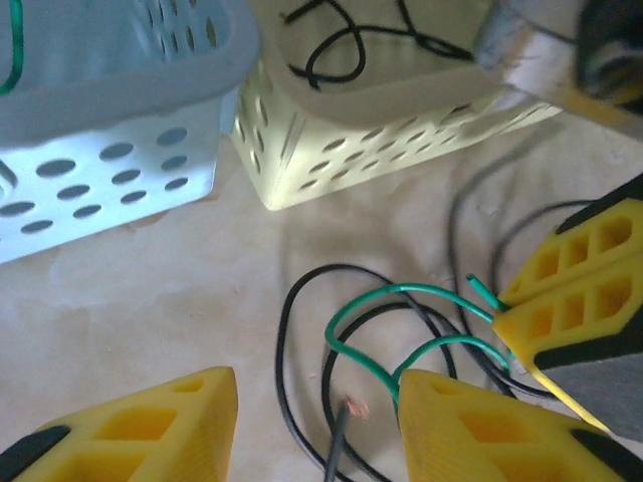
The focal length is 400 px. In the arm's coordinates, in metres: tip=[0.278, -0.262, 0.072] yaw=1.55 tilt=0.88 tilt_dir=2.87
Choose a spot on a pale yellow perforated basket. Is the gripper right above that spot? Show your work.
Pale yellow perforated basket: pixel (418, 105)
Where the gripper would land: (270, 394)
Offset right in the picture ≈ 0.018 m
Offset up in the picture ≈ 0.067 m
Picture right, in the arm's axes = (cos(yaw), sin(yaw)) = (cos(1.55), sin(1.55)) = (0.021, 1.000)
Picture up, in the arm's axes = (-sin(yaw), cos(yaw)) = (-1.000, 0.021)
Move = offset right × picture right + offset up × picture up = 0.018 × (0.021, 1.000) + 0.067 × (-1.000, 0.021) = (-0.067, 0.019) m
Target = tip + move = (0.278, -0.262) + (-0.067, 0.019) = (0.211, -0.243) m
Length of the move = √((-0.067)² + 0.019²) = 0.070 m
Lined up (within 0.02 m)? 0.070 ≥ 0.02, so no
